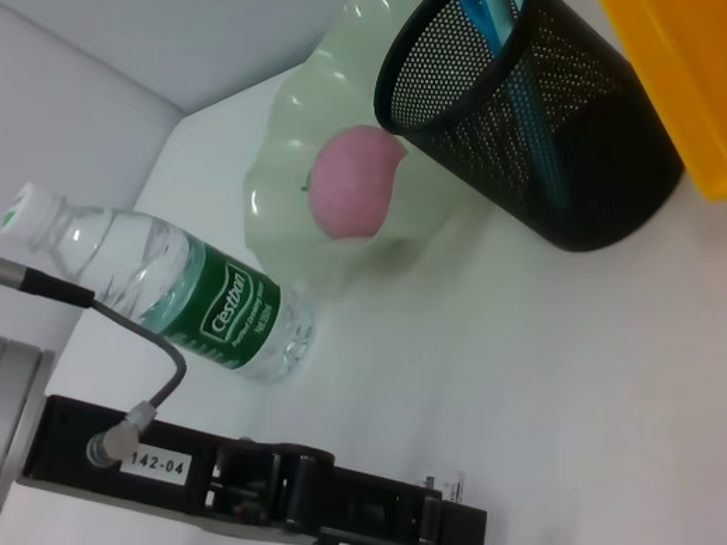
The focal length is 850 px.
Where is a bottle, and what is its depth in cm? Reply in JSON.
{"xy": [215, 306], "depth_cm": 46.6}
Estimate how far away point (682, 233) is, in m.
0.33
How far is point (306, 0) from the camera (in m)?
0.67
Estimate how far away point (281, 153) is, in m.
0.55
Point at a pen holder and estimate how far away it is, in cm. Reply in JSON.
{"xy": [599, 141], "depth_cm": 32.9}
